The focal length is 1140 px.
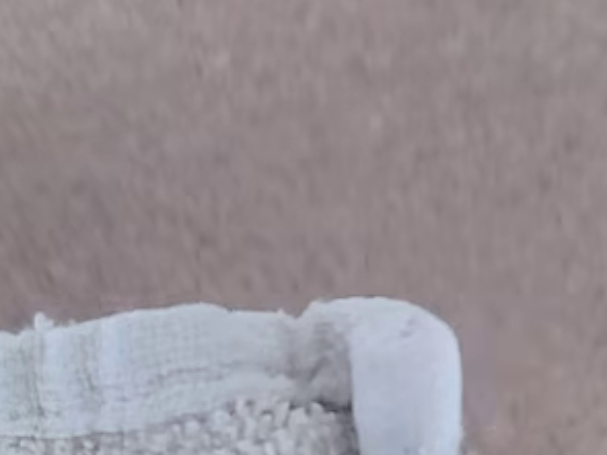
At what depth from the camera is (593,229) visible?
5.61 inches

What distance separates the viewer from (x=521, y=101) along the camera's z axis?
147 mm

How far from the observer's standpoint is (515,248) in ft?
0.470

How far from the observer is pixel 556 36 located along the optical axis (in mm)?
148

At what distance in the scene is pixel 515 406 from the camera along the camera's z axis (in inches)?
5.48

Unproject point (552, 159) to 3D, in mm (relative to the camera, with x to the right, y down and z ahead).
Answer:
(32, -9, 145)

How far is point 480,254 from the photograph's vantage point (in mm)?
144

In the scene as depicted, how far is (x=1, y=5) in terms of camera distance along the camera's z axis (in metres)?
0.158

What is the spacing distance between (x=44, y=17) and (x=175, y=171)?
3.2 centimetres

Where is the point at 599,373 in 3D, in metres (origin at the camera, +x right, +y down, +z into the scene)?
(0.037, 0.018, 0.139)

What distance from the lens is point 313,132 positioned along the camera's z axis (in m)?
0.149

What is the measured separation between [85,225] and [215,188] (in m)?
0.018

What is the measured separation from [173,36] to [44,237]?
33mm

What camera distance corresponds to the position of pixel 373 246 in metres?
0.145

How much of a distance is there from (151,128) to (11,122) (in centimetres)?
2.1

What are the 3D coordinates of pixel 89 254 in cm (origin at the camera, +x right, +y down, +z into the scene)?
(-2.9, 0.3, 14.9)

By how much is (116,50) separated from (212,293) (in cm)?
3.7

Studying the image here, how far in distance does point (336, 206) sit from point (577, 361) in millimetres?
37
